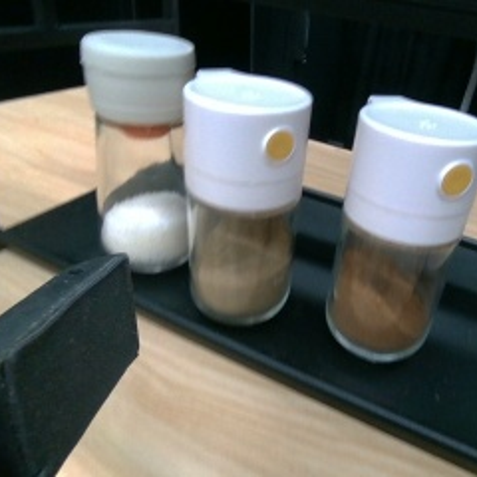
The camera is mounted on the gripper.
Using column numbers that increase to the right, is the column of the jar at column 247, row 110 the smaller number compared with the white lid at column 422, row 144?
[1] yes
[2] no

1

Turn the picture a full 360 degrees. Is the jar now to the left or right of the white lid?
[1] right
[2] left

2

